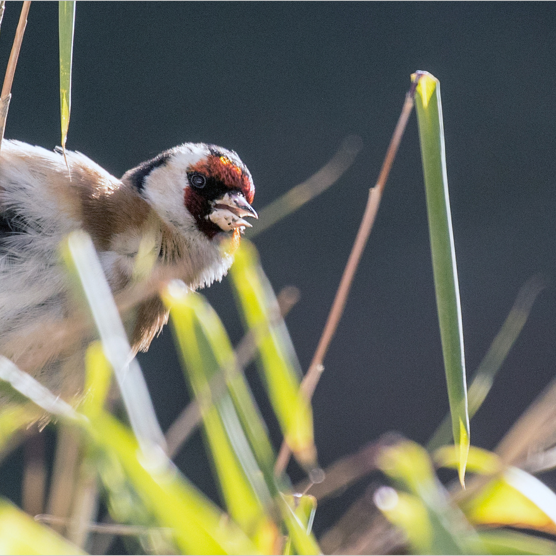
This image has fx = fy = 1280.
### How long is the vertical grass stalk at x=443, y=258, measured along its longest visible side (mm)? Tell me briefly.
Approximately 92 mm.

